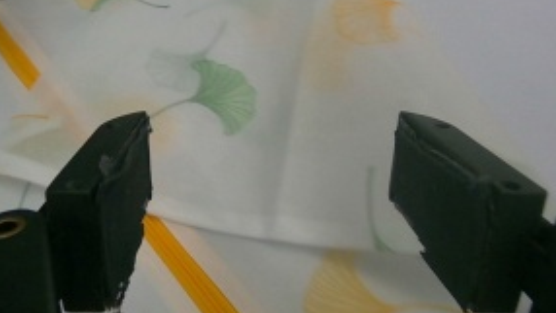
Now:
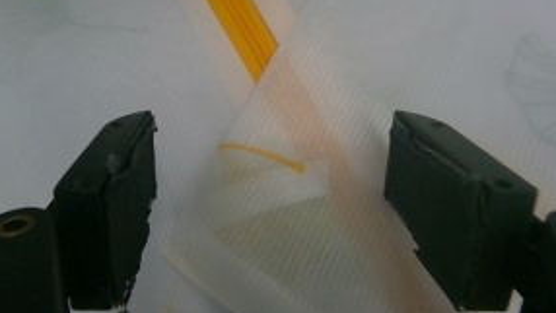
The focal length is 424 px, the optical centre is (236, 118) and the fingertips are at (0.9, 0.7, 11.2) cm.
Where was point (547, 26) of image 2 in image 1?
[165, 44]
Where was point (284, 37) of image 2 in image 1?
[44, 70]
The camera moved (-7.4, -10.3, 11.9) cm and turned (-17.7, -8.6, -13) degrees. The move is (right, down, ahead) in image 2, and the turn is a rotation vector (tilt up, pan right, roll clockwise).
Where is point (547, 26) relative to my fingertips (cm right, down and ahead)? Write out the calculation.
In image 1: (165, 44)
Lens distortion: small
Corrected for the turn = (165, 44) rotated by (17.7, 8.6, 13) degrees = (261, -110)
Disparity in x = 261 - 547 = -286 px
Pixels from centre = 261 - 236 = 25 px
Depth = (focal length × move right - pixels from centre × move ahead) / disparity = (424 × (-7.4) - 25 × 11.9) / (-286) = (-3137.6 - 297.5) / (-286) = -3435.1 / (-286) = 12.0 cm
Right of the camera = (x - centre x) × depth / focal length = (547 - 236) × 12.0 / 424 = 8.8 cm
Down from the camera = (y - centre y) × depth / focal length = (26 - 118) × 12.0 / 424 = -2.6 cm
From the fingertips = (right, down, depth) - fingertips = (8.8, -2.6, 12.0) - (0.9, 0.7, 11.2) = (7.9, -3.3, 0.8) cm
Between the fingers? no
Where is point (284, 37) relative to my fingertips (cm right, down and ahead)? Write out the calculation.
In image 1: (44, 70)
Lens distortion: small
Corrected for the turn = (44, 70) rotated by (17.7, 8.6, 13) degrees = (132, -103)
Disparity in x = 132 - 284 = -152 px
Pixels from centre = 132 - 236 = -104 px
Depth = (focal length × move right - pixels from centre × move ahead) / disparity = (424 × (-7.4) - (-104) × 11.9) / (-152) = (-3137.6 - (-1237.6)) / (-152) = -1900 / (-152) = 12.5 cm
Right of the camera = (x - centre x) × depth / focal length = (284 - 236) × 12.5 / 424 = 1.4 cm
Down from the camera = (y - centre y) × depth / focal length = (37 - 118) × 12.5 / 424 = -2.4 cm
From the fingertips = (right, down, depth) - fingertips = (1.4, -2.4, 12.5) - (0.9, 0.7, 11.2) = (0.5, -3.1, 1.3) cm
Between the fingers? no
